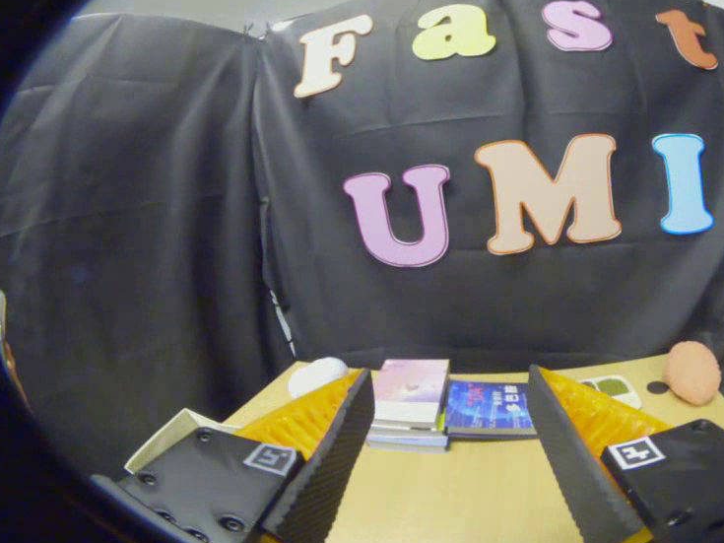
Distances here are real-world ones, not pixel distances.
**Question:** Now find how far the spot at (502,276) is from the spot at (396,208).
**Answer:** 34.8 centimetres

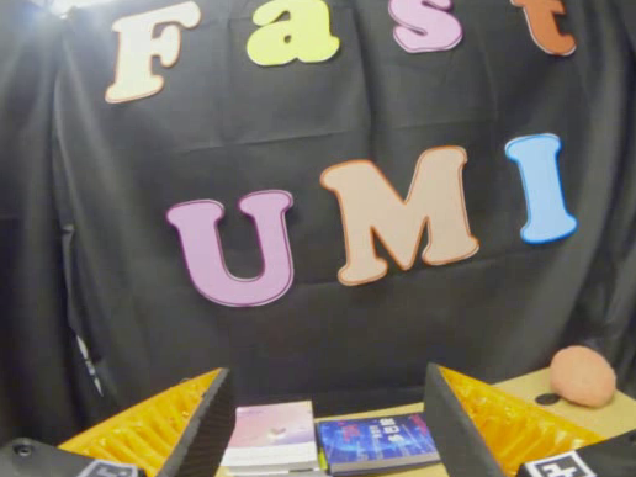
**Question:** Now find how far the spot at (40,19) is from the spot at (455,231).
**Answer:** 138.2 centimetres

